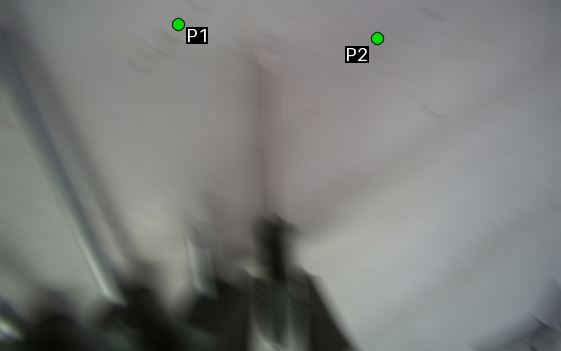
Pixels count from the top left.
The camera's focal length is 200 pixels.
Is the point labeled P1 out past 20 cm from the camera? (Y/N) N
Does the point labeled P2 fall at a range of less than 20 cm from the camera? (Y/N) Y
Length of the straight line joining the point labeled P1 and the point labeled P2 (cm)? 8.0 cm
